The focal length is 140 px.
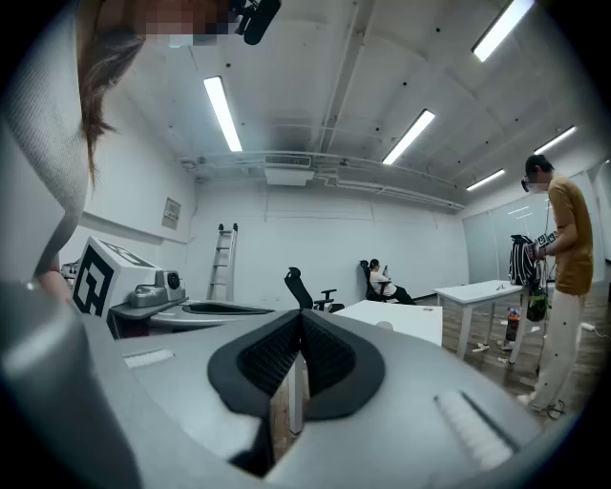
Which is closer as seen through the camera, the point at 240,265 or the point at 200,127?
the point at 200,127

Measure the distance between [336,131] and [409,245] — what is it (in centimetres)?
300.2

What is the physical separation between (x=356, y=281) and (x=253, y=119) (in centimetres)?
346.7

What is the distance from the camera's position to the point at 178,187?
213.1 centimetres

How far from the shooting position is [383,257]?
2897 millimetres

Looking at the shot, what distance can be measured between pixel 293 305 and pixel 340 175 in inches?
110.11

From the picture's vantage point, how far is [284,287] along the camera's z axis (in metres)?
2.604

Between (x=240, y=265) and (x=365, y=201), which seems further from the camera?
(x=365, y=201)

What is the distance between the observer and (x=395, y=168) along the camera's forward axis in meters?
2.835

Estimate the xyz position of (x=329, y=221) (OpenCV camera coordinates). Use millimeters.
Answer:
(575, -317, 2947)

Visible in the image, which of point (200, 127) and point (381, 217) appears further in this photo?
point (381, 217)

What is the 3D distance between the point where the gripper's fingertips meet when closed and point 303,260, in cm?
265.8

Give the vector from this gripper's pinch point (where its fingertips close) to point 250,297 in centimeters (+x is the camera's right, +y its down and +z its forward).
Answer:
(-95.7, 109.3, 239.3)

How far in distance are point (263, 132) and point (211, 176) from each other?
60.44 inches

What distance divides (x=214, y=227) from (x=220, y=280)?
1053 mm

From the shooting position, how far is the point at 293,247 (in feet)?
9.069

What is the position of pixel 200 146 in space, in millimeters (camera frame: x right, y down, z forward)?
(-1822, -1603, 2011)

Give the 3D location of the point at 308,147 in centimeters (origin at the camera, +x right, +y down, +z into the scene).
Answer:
(13.0, -170.5, 251.7)

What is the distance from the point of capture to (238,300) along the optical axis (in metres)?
2.459

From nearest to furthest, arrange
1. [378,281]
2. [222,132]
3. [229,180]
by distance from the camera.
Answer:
[222,132] → [378,281] → [229,180]

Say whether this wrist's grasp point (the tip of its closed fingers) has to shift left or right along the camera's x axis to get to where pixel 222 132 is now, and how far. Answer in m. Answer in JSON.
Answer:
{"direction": "left", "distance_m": 1.011}

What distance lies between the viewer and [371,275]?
8.014ft

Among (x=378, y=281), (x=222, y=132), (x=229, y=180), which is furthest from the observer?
(x=229, y=180)

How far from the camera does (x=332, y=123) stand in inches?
80.53

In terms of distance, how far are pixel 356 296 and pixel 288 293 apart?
4.468ft

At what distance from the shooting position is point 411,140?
149.8 cm

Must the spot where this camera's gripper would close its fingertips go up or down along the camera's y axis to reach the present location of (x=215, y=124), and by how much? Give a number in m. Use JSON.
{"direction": "up", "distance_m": 1.798}
